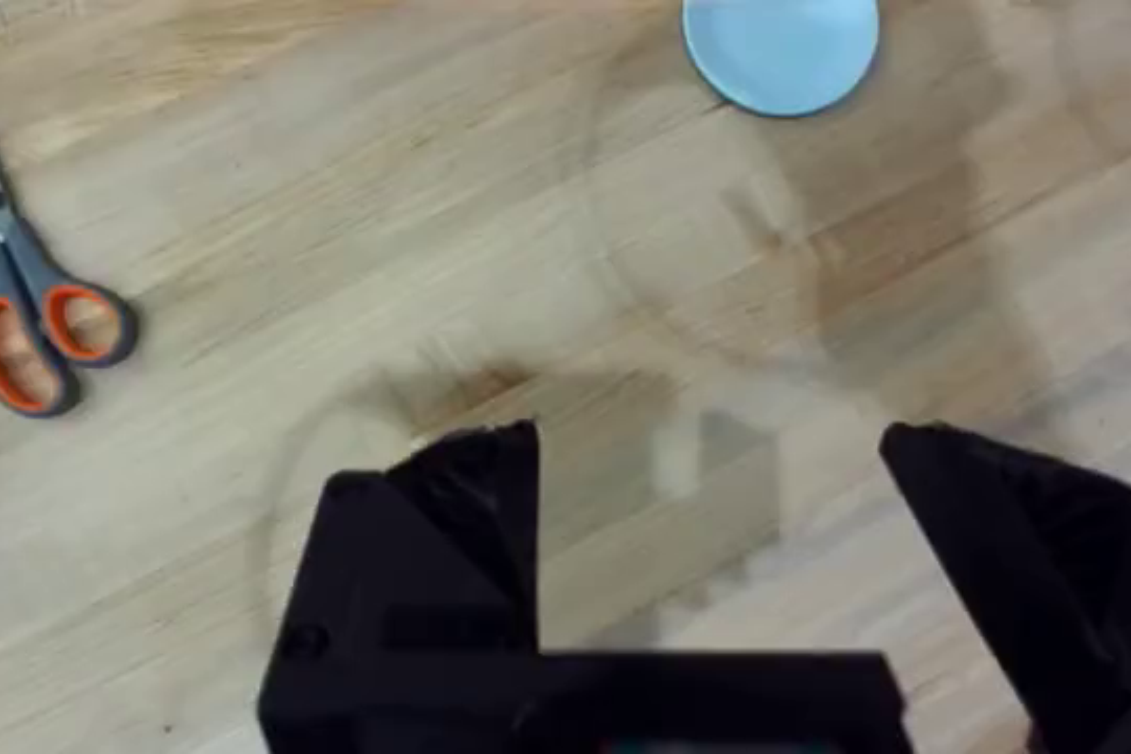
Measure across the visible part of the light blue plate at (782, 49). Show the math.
Real span ~ 10.7 cm
Edges: (690, 58), (872, 58)
Apparent span = 872 - 690 = 182 px
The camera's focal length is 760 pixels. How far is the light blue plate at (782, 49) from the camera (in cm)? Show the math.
Depth = focal length * real span / apparent span = 760 * 10.7 / 182 = 44.7 cm
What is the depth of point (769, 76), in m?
0.44
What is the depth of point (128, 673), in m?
0.40
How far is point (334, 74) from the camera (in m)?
0.43
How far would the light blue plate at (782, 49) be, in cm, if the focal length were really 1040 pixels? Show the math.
Depth = focal length * real span / apparent span = 1040 * 10.7 / 182 = 61.1 cm
